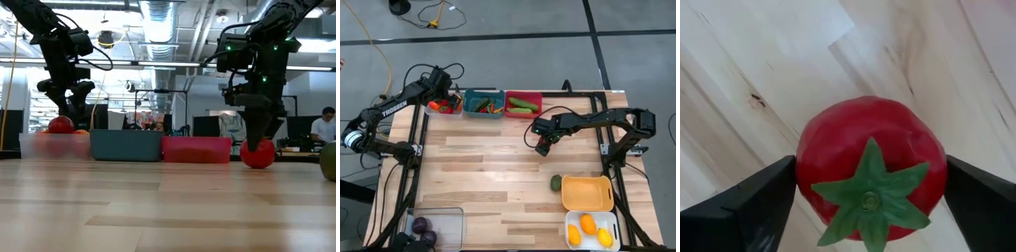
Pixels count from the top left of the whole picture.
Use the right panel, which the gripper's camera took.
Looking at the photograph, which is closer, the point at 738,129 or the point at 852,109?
the point at 852,109

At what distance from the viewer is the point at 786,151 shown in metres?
0.14

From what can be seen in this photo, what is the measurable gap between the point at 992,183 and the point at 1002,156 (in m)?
0.09

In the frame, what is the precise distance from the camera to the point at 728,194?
68mm

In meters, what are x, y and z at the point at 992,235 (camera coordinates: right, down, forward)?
(0.047, 0.035, 0.073)

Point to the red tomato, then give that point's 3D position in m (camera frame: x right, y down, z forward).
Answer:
(870, 171), at (0.008, 0.016, 0.082)

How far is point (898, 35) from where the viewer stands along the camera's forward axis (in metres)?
0.14

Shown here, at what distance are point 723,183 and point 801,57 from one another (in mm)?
94

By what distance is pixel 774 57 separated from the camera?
0.14 metres

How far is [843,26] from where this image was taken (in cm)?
13.3

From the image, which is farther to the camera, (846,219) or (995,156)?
(995,156)

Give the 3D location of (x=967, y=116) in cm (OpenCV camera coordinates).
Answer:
(7.4, -0.6, 14.2)

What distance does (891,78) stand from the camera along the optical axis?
13.8 cm

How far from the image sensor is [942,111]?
0.463ft

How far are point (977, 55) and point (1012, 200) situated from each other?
10.2 centimetres

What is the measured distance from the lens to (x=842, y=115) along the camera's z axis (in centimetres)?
9.2

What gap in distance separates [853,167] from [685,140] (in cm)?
11.7

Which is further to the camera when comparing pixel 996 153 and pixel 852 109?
pixel 996 153
